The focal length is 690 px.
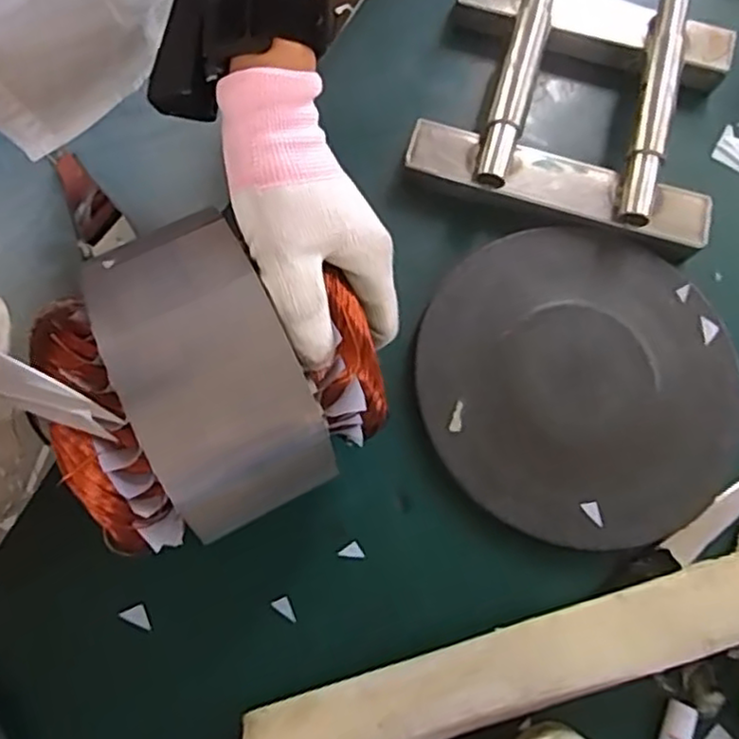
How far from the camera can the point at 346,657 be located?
1.292 feet

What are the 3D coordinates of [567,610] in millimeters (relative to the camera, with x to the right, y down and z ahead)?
(101, 123, 384)

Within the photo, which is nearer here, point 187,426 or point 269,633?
point 187,426

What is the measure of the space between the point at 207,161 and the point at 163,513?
0.303 meters

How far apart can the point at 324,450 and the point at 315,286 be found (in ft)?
0.242

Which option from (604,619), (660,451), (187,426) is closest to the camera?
(187,426)

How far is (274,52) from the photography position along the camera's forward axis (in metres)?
0.283

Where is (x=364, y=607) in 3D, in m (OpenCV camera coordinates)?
(-0.005, 0.131, 0.402)

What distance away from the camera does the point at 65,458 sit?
0.937 ft

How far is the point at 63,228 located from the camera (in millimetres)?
522

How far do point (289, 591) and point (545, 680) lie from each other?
0.140 meters

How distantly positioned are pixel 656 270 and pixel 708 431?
4.11 inches

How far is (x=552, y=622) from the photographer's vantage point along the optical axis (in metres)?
0.380

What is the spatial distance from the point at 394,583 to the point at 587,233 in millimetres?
253

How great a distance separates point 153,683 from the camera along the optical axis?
391mm

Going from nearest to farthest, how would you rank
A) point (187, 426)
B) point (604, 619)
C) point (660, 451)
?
1. point (187, 426)
2. point (604, 619)
3. point (660, 451)

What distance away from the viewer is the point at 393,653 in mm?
394

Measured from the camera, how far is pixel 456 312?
442mm

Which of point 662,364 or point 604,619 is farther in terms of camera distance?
point 662,364

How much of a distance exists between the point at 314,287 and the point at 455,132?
0.709 ft

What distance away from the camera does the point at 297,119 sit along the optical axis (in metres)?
0.297

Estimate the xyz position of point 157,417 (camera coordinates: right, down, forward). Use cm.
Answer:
(-8.7, 1.9, 27.7)
